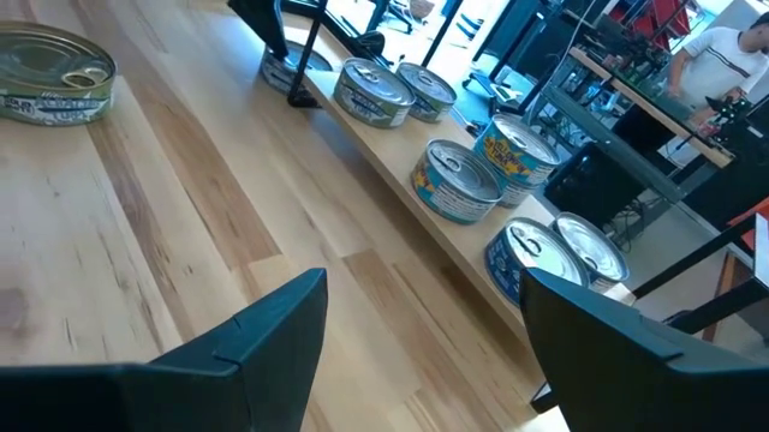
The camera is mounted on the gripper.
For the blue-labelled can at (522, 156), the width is 7.9 cm.
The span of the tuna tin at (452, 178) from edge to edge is 7.7 cm.
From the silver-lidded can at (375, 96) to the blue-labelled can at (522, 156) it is 15.8 cm.
